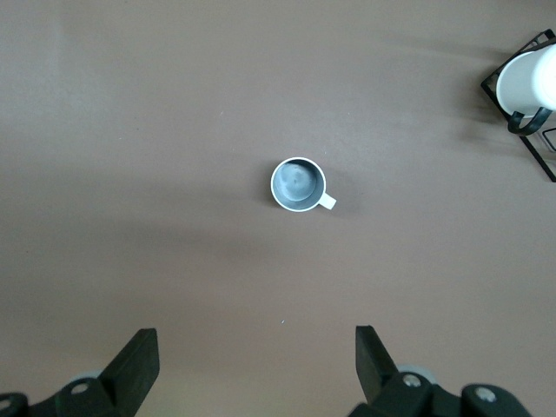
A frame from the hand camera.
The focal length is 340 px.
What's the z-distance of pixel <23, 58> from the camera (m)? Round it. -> ~0.57 metres
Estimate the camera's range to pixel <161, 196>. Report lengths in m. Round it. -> ~0.60 metres
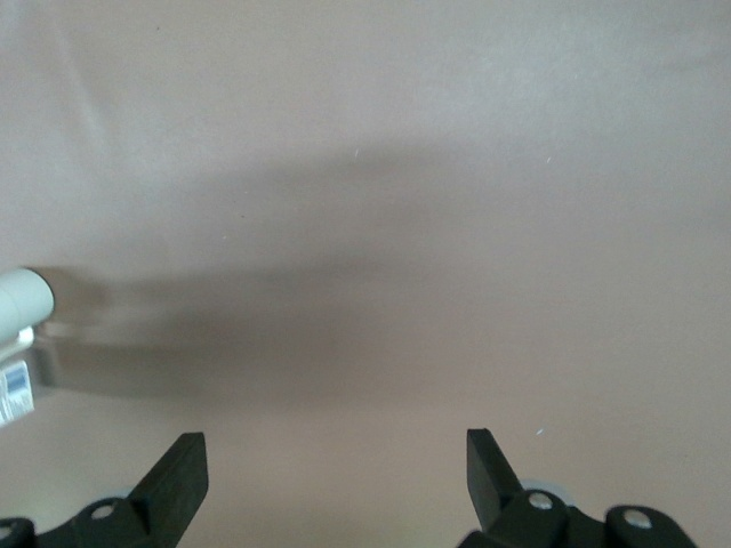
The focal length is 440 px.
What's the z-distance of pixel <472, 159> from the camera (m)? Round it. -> ~0.44 metres
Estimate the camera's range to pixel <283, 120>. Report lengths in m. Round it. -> ~0.46 metres
